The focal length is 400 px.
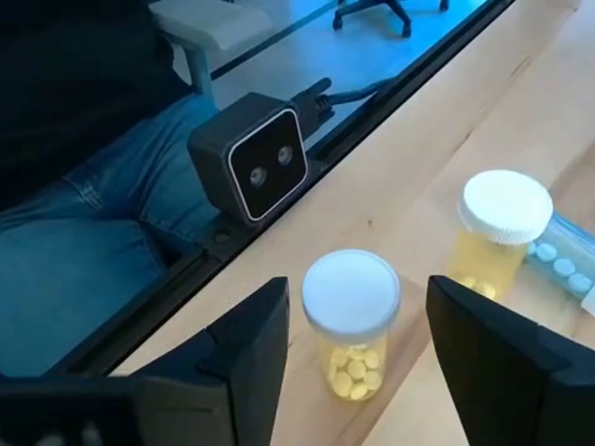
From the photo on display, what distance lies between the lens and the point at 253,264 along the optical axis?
0.193 meters

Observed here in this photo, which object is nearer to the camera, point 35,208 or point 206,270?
point 206,270

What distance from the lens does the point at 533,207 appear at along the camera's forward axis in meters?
0.118

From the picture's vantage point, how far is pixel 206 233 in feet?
0.662

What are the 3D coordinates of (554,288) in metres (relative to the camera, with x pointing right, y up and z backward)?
(0.110, -0.028, -0.163)

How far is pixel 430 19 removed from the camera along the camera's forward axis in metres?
2.209

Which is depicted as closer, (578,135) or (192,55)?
(578,135)

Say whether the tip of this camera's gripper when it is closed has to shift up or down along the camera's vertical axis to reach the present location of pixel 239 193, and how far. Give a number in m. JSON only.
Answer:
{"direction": "up", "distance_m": 0.032}

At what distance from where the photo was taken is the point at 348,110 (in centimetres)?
25.9

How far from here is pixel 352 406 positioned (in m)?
0.145

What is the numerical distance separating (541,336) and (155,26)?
0.554 metres

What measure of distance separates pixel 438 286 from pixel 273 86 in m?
1.941

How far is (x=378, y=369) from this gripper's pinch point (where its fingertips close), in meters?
0.039

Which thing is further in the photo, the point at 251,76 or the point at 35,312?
the point at 251,76

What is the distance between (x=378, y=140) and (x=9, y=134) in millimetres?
328

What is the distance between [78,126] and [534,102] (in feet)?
1.295

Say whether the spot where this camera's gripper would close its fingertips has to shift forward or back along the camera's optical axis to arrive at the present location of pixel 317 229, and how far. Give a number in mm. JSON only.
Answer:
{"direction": "forward", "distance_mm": 94}

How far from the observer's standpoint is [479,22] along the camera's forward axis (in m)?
0.328

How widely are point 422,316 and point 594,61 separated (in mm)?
249

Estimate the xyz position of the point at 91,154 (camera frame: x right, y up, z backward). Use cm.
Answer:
(-21.1, 7.1, -42.7)

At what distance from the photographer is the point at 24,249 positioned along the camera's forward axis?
41.9 centimetres

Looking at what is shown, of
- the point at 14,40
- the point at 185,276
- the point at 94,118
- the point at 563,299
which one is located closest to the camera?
the point at 563,299

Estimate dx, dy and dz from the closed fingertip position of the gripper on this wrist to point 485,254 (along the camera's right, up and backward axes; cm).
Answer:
(4.3, 0.8, -2.0)

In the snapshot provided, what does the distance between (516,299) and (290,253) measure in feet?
0.335

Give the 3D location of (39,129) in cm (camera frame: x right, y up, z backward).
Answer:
(-23.5, 8.5, -38.1)

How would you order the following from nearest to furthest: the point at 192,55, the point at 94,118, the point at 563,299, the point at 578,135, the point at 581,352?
the point at 581,352 → the point at 563,299 → the point at 578,135 → the point at 94,118 → the point at 192,55

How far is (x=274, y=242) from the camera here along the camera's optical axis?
0.658ft
